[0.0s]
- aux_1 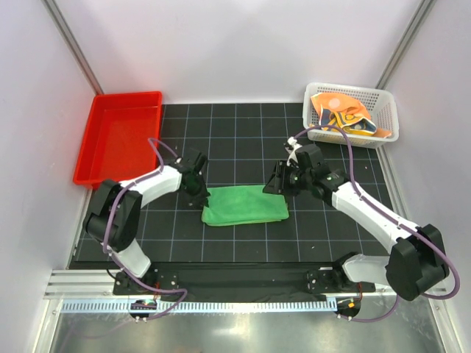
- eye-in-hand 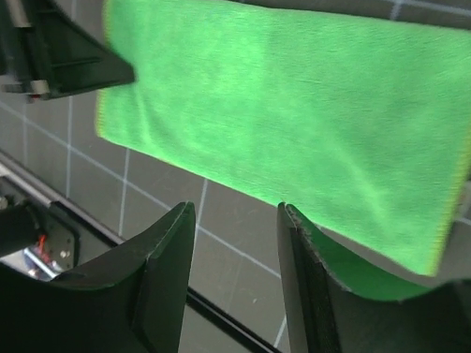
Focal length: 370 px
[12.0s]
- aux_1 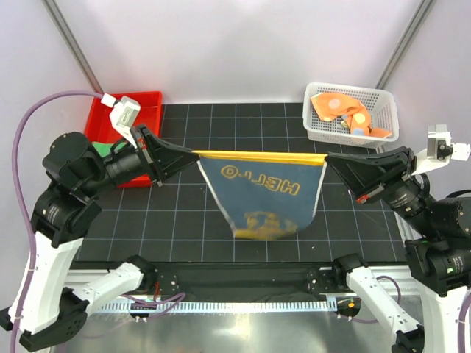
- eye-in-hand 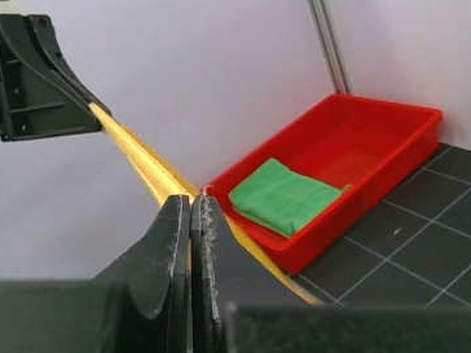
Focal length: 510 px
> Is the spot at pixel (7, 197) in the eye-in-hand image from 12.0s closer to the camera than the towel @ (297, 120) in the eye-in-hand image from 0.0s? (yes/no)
no
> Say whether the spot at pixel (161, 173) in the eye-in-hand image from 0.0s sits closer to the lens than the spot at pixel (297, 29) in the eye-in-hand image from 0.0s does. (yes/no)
no
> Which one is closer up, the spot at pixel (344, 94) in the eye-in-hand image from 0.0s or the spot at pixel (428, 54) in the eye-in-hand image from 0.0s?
spot at pixel (428, 54) in the eye-in-hand image from 0.0s
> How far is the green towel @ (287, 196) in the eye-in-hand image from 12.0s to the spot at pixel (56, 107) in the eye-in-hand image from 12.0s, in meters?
0.687
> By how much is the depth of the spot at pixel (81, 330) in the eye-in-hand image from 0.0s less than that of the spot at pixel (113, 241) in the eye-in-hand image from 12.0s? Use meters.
0.945
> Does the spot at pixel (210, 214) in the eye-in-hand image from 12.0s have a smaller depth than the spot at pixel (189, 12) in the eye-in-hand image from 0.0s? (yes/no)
yes
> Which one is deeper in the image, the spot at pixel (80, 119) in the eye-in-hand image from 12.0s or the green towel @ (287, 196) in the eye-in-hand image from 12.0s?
green towel @ (287, 196) in the eye-in-hand image from 12.0s
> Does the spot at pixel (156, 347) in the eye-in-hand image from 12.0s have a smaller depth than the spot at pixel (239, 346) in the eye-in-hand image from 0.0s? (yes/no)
yes
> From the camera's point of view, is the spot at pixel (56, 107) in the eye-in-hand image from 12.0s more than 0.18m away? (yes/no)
yes
